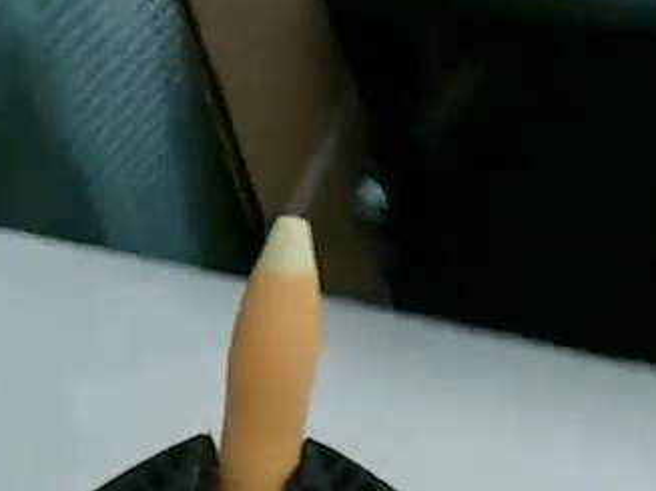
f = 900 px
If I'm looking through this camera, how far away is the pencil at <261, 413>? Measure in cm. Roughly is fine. The depth is 13 centimeters.
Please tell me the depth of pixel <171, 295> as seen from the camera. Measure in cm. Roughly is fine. Maybe 54 centimeters.
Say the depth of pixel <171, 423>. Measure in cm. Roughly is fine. Looks like 48 centimeters.
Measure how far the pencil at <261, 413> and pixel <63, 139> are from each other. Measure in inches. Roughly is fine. Estimated: 39 inches.
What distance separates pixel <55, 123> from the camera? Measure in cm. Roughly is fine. Roughly 106 centimeters from the viewpoint.
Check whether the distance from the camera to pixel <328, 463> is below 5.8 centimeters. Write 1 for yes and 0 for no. 0
